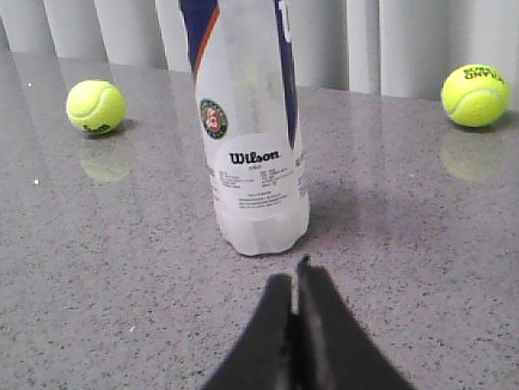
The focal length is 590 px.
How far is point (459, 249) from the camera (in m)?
0.441
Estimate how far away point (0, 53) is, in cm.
121.0
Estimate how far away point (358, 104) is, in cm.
74.6
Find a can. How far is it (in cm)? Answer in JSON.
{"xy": [234, 8], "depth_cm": 36.3}
